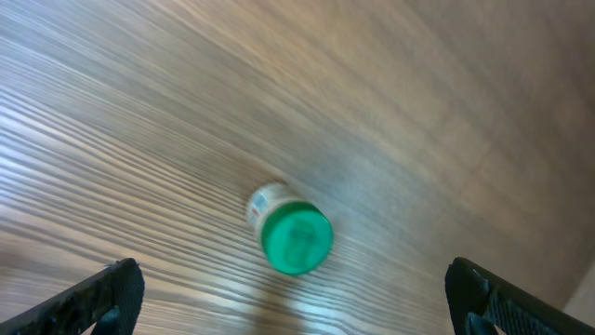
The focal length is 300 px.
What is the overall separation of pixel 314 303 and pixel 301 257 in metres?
0.164

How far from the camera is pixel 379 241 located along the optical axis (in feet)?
1.367

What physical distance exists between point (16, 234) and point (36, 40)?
16.6 centimetres

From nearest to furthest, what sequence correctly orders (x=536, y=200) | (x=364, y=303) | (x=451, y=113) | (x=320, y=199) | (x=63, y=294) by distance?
(x=63, y=294)
(x=320, y=199)
(x=451, y=113)
(x=364, y=303)
(x=536, y=200)

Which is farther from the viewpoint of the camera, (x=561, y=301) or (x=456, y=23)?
(x=561, y=301)

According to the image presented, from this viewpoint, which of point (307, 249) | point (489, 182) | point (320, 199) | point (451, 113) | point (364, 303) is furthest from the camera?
point (489, 182)

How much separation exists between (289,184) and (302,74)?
12.2 centimetres

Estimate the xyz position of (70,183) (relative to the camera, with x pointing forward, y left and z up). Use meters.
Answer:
(0.269, 0.205, -0.014)

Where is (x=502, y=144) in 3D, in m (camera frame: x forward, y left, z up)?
(0.459, -0.314, 0.036)

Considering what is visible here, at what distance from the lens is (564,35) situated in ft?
1.472

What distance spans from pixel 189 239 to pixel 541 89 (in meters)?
0.547

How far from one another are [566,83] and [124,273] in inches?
25.23

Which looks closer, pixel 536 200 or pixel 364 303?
pixel 364 303

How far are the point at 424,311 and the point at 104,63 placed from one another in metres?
0.546

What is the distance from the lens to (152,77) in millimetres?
271

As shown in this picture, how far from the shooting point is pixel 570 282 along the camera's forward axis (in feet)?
2.109

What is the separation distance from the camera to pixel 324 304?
1.348ft

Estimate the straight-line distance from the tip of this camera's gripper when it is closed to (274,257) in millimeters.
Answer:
176

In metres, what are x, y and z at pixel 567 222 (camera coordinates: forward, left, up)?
(0.581, -0.525, -0.107)

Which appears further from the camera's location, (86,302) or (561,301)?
(561,301)

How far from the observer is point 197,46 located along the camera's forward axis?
0.912 feet

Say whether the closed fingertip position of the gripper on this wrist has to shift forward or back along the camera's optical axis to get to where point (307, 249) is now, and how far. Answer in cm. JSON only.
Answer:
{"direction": "forward", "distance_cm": 18.0}

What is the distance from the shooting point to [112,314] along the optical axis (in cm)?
8.1

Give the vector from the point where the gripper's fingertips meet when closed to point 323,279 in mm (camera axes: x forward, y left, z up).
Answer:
(303, -34, -114)

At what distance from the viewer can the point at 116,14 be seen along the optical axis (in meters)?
0.250

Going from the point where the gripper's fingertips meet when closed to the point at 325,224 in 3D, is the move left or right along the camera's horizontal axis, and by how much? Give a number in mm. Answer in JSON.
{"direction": "right", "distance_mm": 26}

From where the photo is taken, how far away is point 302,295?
393mm
